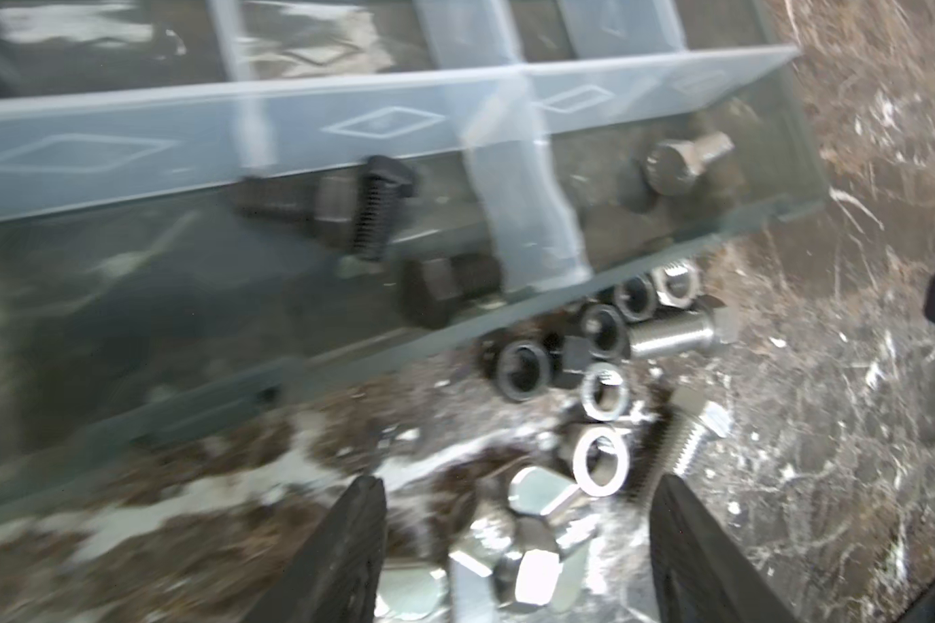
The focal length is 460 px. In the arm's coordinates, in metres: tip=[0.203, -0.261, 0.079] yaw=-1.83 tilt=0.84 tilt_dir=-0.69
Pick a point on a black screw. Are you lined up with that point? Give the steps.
Black screw: pixel (387, 181)
Going straight down, the gripper lands at: (422, 460)
Error right in the image: about -0.021 m
Error up in the image: about 0.084 m
Image right, in the arm's axes = (cos(yaw), sin(yaw)) = (cos(-1.83), sin(-1.83)) = (-0.256, -0.967)
Image up, in the arm's axes = (-sin(yaw), cos(yaw)) = (0.967, -0.256)
Move = error right * image right + error up * image up = -0.021 * (-0.256, -0.967) + 0.084 * (0.967, -0.256) = (0.087, -0.001) m
Goal = tip + move = (0.203, -0.261) + (0.087, -0.001) = (0.290, -0.262) m
Distance to move = sqrt(0.087^2 + (-0.001)^2) = 0.087 m
Lined up (within 0.02 m)? 0.087 >= 0.02, so no
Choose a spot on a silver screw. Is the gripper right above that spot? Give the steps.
Silver screw: pixel (677, 161)
Going straight down, the gripper lands at: (422, 460)
Error right in the image: about 0.103 m
Error up in the image: about 0.113 m
Image right, in the arm's axes = (cos(yaw), sin(yaw)) = (cos(-1.83), sin(-1.83)) = (-0.256, -0.967)
Image up, in the arm's axes = (-sin(yaw), cos(yaw)) = (0.967, -0.256)
Move = error right * image right + error up * image up = 0.103 * (-0.256, -0.967) + 0.113 * (0.967, -0.256) = (0.083, -0.129) m
Goal = tip + move = (0.203, -0.261) + (0.083, -0.129) = (0.286, -0.390) m
Distance to move = sqrt(0.083^2 + (-0.129)^2) = 0.153 m
Lined up (within 0.02 m)? 0.153 >= 0.02, so no
